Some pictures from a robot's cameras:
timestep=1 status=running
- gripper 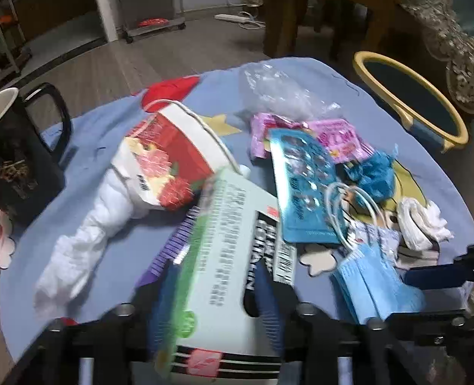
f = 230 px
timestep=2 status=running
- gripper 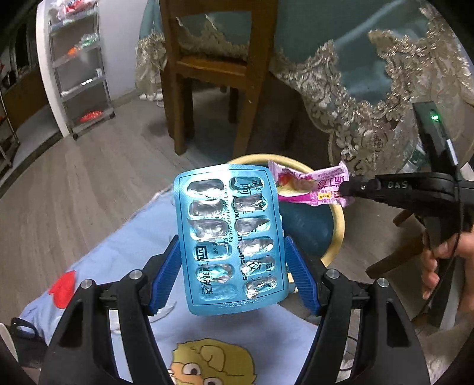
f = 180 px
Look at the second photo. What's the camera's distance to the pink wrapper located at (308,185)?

0.218 meters.

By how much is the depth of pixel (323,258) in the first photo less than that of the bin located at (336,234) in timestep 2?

0.109 meters.

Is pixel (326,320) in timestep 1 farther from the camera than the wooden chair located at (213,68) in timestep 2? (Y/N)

N.

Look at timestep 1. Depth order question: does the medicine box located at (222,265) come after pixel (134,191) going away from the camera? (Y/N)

N.

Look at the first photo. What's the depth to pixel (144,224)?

0.173 meters.

